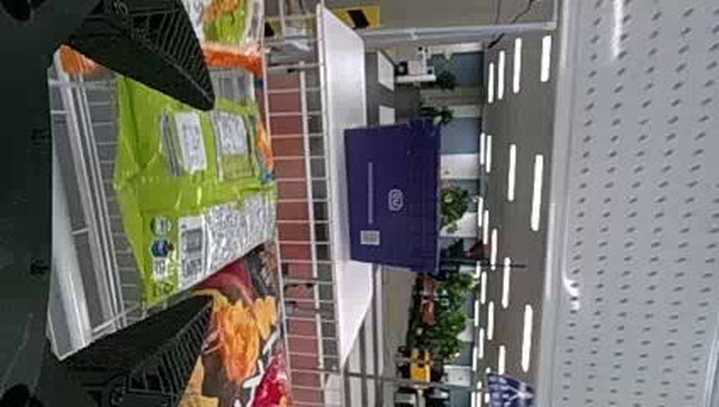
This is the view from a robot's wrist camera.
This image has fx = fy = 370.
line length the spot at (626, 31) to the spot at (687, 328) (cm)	32
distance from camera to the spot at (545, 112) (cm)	584
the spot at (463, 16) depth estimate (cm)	190
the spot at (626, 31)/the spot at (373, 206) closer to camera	spot at (626, 31)
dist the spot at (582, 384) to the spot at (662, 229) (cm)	20
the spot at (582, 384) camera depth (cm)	43
